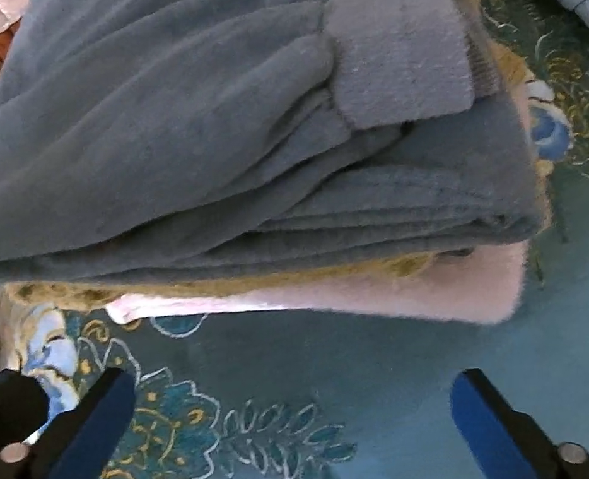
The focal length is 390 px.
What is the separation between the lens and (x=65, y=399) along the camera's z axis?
264 millimetres

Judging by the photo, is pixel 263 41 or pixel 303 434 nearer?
pixel 263 41

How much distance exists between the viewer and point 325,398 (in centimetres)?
25.5

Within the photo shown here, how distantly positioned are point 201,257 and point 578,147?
0.40 m

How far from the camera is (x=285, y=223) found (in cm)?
12.7

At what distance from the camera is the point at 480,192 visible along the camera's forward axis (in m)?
0.10

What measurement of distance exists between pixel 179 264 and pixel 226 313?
6.45 inches

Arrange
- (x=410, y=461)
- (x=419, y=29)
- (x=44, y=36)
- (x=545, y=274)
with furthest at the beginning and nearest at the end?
(x=545, y=274), (x=410, y=461), (x=44, y=36), (x=419, y=29)

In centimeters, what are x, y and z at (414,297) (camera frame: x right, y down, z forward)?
(6.9, 3.3, 21.2)

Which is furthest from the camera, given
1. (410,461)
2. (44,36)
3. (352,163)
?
(410,461)

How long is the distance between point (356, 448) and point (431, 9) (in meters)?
0.26

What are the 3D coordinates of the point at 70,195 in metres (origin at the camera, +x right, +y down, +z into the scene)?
(-0.073, -0.015, 0.110)

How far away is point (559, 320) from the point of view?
0.26 metres

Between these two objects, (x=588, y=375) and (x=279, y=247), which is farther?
(x=588, y=375)

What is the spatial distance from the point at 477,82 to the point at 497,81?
0.01 metres

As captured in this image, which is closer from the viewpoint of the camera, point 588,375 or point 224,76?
point 224,76

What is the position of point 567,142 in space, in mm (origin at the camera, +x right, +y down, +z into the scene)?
(287, -104, 324)

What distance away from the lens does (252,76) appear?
9.8 centimetres

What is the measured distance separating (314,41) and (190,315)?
0.24 metres

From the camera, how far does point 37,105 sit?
12.8 centimetres

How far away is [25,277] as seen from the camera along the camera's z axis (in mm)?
132

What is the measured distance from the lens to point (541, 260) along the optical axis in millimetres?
278
